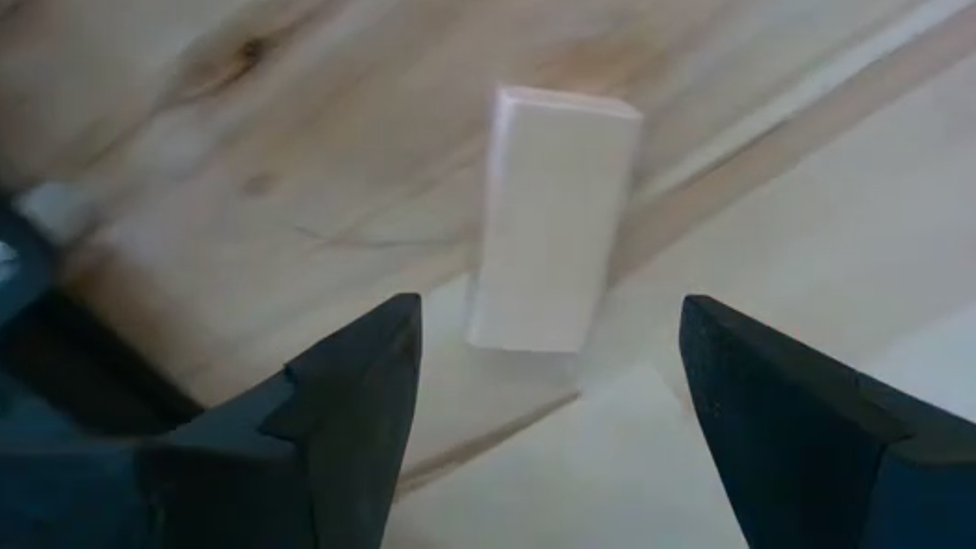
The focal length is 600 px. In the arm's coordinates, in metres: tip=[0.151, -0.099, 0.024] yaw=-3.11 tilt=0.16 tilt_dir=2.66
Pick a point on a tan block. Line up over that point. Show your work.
Tan block: pixel (550, 219)
Where the gripper would land: (521, 219)
Gap right in the image ≈ 0.008 m
Gap up in the image ≈ 0.000 m
Image right, in the arm's axes = (cos(yaw), sin(yaw)) = (cos(-3.11), sin(-3.11)) = (-1.000, -0.032)
Image up, in the arm's axes = (-sin(yaw), cos(yaw)) = (0.032, -1.000)
Move = gap right × image right + gap up × image up = 0.008 × (-1.000, -0.032) + 0.000 × (0.032, -1.000) = (-0.008, 0.000) m
Goal = tip + move = (0.151, -0.099) + (-0.008, 0.000) = (0.143, -0.099) m
Length of the move = √((-0.008)² + 0.000²) = 0.008 m
Lined up before moving (within 0.02 m)? 0.008 < 0.02, so yes
